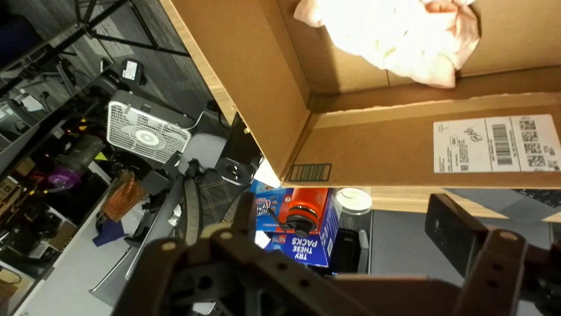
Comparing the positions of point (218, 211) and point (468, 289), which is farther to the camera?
point (218, 211)

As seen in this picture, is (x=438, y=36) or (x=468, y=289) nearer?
(x=468, y=289)

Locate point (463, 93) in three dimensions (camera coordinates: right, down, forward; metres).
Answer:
(0.316, -0.117, 0.562)

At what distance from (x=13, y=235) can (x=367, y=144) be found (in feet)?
8.519

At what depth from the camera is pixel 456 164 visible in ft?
1.525

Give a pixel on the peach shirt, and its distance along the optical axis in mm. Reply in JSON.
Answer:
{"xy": [403, 41], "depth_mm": 513}

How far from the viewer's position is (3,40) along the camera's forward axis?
1.737 metres

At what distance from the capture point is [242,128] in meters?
0.798

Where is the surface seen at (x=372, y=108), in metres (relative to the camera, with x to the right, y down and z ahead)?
(0.169, -0.096, 0.602)

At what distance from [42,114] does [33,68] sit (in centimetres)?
160.5

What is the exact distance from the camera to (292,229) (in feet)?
2.347

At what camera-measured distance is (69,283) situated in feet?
9.457

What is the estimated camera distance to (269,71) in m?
0.540

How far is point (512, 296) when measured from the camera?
8.0 centimetres

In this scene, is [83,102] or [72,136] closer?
[83,102]

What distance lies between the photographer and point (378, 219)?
3.291 feet

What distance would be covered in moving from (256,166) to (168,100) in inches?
57.30

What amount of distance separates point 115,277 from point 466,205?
80.13 inches
